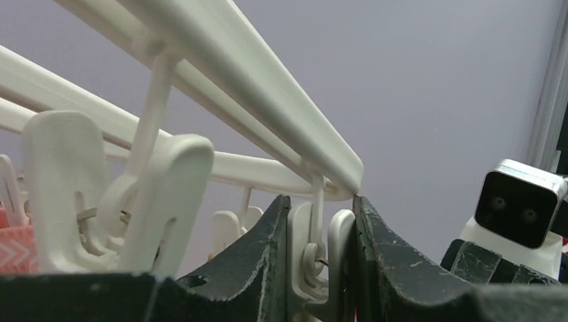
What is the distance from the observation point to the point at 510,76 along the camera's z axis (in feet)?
2.08

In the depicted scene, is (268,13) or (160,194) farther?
(268,13)

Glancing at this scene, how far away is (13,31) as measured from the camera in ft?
1.57

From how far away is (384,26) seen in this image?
0.57m

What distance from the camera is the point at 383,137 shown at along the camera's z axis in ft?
1.99

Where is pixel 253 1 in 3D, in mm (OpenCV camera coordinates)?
(-40, -210, 522)

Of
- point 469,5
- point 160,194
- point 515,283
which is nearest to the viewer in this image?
point 160,194

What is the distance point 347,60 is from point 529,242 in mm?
402

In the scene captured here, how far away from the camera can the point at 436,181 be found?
2.108 ft

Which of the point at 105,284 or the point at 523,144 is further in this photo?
the point at 523,144

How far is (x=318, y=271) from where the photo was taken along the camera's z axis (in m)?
0.12

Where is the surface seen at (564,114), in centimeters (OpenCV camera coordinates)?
(54.6, -9.0, 71.3)

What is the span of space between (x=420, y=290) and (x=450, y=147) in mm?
626

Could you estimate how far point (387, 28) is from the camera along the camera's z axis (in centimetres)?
57.1

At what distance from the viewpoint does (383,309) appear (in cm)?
6.6

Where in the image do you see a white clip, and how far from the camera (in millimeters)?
(322, 283), 122 millimeters

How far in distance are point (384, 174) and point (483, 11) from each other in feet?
1.00

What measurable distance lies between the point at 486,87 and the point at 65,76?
61.5 cm
